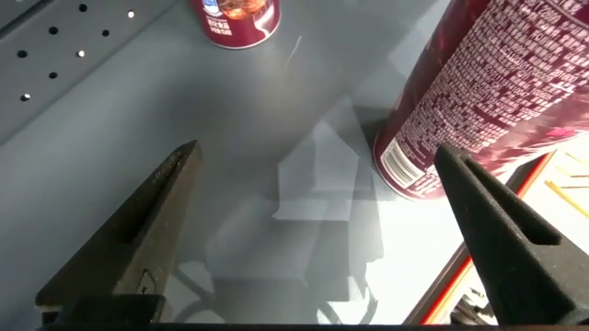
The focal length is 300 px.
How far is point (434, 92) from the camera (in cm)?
11.5
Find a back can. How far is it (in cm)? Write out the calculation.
Pixel: (235, 20)
Endpoints: (201, 24), (278, 24)
Size in pixels = 278 − 201 = 77 px
True size ≈ 5.8 cm
Depth = focal length × true size / size in pixels = 300 × 5.8 / 77 = 22.6 cm
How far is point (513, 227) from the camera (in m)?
0.083
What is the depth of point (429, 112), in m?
0.123
